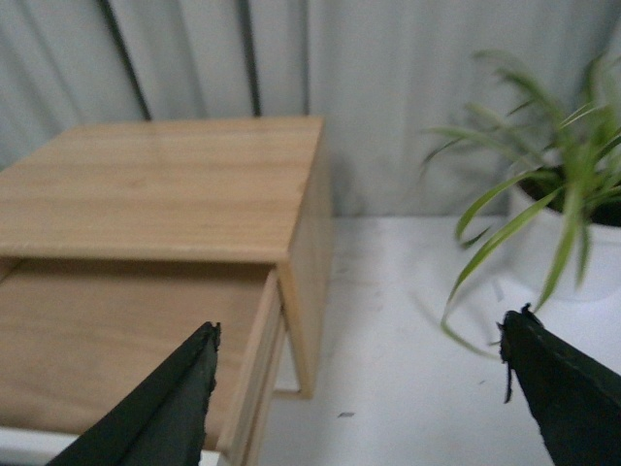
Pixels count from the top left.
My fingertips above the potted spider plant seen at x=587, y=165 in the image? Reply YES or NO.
NO.
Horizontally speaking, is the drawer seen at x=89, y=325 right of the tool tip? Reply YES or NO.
NO
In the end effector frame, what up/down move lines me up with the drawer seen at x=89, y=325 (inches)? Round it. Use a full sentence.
Viewed through the wrist-mounted camera, the drawer seen at x=89, y=325 is displaced vertically from the gripper's boresight by 7 inches down.
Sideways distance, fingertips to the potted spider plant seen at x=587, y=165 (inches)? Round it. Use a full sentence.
The lateral offset of the potted spider plant from the gripper fingertips is 11 inches to the right.
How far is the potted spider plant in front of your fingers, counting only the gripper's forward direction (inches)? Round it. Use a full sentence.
The axial distance from the jaws to the potted spider plant is 13 inches.
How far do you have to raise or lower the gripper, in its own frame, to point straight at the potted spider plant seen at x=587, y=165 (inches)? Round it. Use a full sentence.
In gripper coordinates, the vertical correction needed to align with the potted spider plant seen at x=587, y=165 is 3 inches down.
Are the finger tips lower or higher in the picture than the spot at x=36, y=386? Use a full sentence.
The finger tips are higher in the picture.
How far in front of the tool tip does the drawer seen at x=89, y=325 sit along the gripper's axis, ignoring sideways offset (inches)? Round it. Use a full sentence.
The approach-axis offset between the TCP and the drawer seen at x=89, y=325 is 7 inches.
